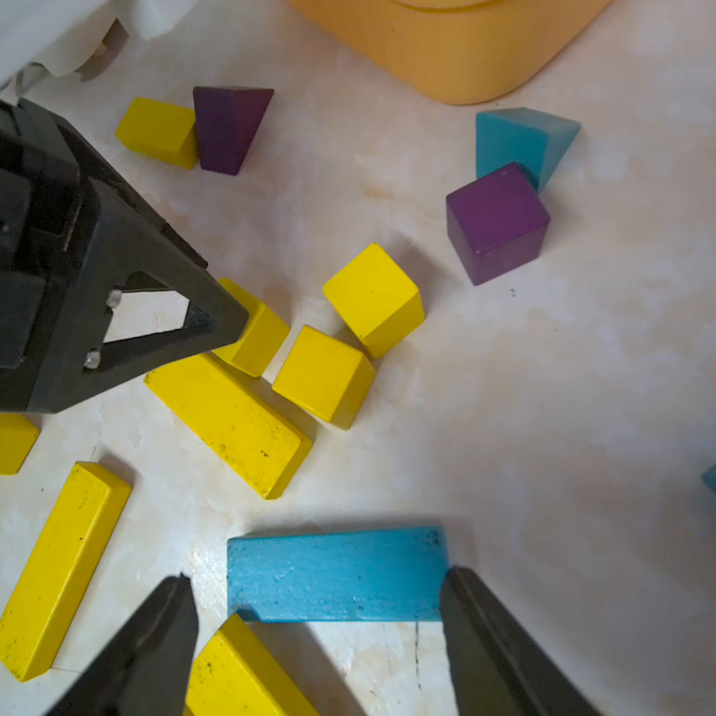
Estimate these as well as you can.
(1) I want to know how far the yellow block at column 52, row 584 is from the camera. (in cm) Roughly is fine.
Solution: approximately 20 centimetres
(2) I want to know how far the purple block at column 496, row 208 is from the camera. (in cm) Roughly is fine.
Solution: approximately 16 centimetres
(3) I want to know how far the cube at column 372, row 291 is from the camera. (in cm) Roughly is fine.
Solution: approximately 17 centimetres
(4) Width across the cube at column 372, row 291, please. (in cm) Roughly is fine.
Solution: approximately 3 centimetres
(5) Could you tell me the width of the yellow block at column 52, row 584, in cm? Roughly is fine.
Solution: approximately 3 centimetres
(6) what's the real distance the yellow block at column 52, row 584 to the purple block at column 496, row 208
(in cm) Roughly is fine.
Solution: approximately 26 centimetres
